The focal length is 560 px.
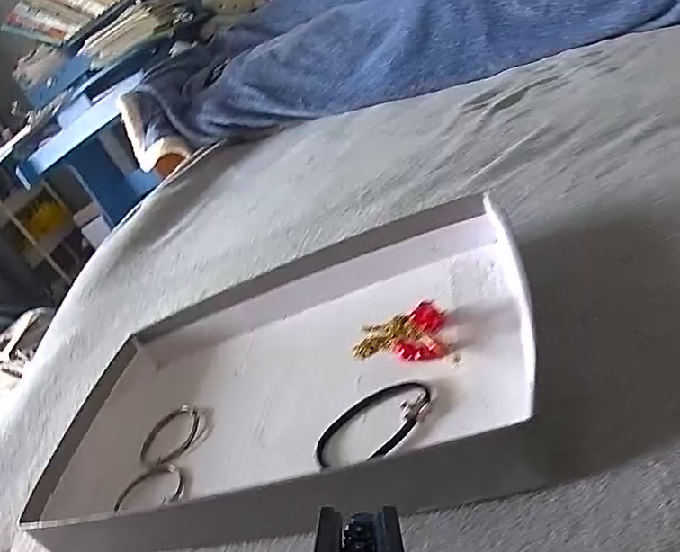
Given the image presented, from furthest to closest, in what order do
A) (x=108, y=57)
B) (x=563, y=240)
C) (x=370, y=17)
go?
(x=108, y=57), (x=370, y=17), (x=563, y=240)

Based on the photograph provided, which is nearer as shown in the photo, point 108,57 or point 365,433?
point 365,433

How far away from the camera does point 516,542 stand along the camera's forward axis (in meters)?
0.167

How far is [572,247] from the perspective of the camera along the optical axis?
0.304 m

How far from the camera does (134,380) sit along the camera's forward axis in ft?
1.308

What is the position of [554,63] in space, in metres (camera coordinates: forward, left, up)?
(0.703, -0.293, 0.313)

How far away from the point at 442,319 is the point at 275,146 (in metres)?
0.740

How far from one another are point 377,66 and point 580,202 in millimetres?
673

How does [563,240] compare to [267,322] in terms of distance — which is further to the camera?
[267,322]

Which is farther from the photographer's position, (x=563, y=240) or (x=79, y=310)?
(x=79, y=310)

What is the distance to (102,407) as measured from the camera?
1.192ft

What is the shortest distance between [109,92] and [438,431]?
1530 millimetres

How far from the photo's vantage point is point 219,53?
4.061 feet

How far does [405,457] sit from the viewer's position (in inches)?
6.99

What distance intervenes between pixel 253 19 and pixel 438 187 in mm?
1041

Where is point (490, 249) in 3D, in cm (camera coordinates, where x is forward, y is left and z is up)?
(32.7, -9.0, 1.8)

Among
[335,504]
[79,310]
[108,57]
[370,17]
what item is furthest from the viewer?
[108,57]

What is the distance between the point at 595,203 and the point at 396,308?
0.151 m

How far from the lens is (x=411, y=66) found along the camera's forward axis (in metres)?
0.904

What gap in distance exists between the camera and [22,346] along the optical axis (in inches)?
60.26

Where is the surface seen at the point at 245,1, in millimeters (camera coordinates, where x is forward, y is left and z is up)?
(1558, 288, 867)

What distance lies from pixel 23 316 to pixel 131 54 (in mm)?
997

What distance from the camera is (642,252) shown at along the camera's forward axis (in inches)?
10.63
